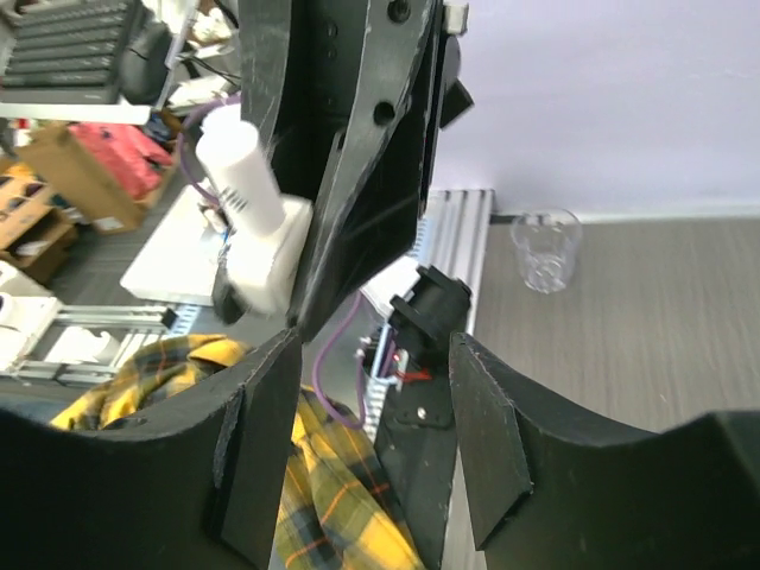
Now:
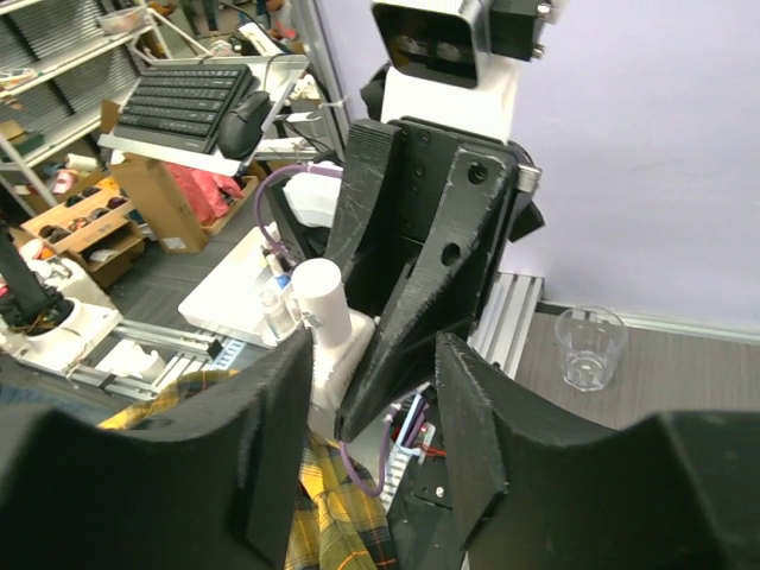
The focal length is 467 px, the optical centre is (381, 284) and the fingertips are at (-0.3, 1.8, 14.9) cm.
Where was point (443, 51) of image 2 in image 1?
out of view
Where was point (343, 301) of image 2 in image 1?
[268, 175]
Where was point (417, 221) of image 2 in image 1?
[339, 93]
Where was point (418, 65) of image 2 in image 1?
out of view
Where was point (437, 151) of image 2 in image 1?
[347, 2]
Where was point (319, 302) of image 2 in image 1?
[238, 171]
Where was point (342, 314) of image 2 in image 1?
[269, 190]
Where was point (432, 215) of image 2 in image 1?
[356, 75]
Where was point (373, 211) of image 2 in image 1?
[285, 80]
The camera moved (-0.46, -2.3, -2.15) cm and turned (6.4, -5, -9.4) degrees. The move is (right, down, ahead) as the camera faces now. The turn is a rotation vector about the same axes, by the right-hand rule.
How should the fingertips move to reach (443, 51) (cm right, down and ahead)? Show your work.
Same point in image 1: out of view, so can't triangulate
Depth by eye: about 17.9 cm
Right of the camera = (x - centre x) * depth / focal length = (443 - 381) * 17.9 / 467 = 2.4 cm
Down from the camera = (y - centre y) * depth / focal length = (51 - 284) * 17.9 / 467 = -8.9 cm
Offset = (right, down, depth) - fingertips = (2.4, -8.9, 17.9) - (-0.3, 1.8, 14.9) = (2.7, -10.7, 3.0) cm
Between the fingers? no
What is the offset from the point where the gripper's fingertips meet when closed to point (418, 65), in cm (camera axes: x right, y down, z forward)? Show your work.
Same point in image 1: out of view, so can't triangulate
Depth by eye: about 19.6 cm
Right of the camera = (x - centre x) * depth / focal length = (418 - 381) * 19.6 / 467 = 1.6 cm
Down from the camera = (y - centre y) * depth / focal length = (65 - 284) * 19.6 / 467 = -9.2 cm
Offset = (right, down, depth) - fingertips = (1.6, -9.2, 19.6) - (-0.3, 1.8, 14.9) = (1.9, -11.0, 4.7) cm
Between the fingers? no
